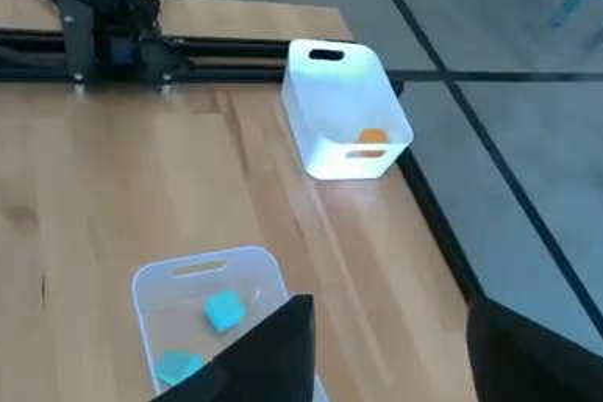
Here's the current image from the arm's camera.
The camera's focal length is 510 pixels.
find the forward offset of the teal block seen at <180, 363> from the fingertips along the approach axis 0.322 meters from the fingertips.
Lateral offset, tool tip to the teal block seen at <180, 363>? 0.165 meters left, approximately.
